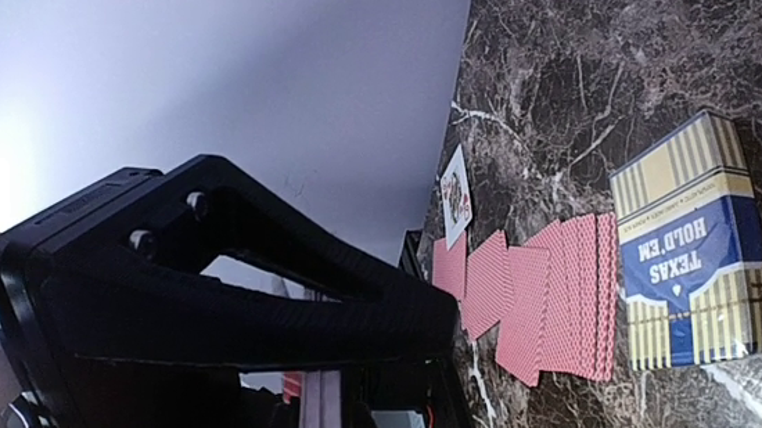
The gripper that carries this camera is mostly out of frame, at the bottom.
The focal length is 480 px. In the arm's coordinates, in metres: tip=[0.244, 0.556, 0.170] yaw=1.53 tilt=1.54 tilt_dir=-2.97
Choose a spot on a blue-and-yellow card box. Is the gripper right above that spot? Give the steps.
Blue-and-yellow card box: at (689, 227)
Spot straight below the gripper: (320, 421)
Gap right in the image ≈ 0.019 m
Gap up in the image ≈ 0.058 m
Image right, in the arm's axes = (cos(yaw), sin(yaw)) = (cos(1.53), sin(1.53)) = (0.041, 0.999)
Image up, in the arm's axes = (-sin(yaw), cos(yaw)) = (-0.999, 0.041)
Move = gap right × image right + gap up × image up = 0.019 × (0.041, 0.999) + 0.058 × (-0.999, 0.041) = (-0.057, 0.021) m
Target = tip + move = (0.244, 0.556) + (-0.057, 0.021) = (0.187, 0.577) m
Length of the move = √((-0.057)² + 0.021²) = 0.061 m
Lined up (within 0.02 m)? 0.061 ≥ 0.02, so no
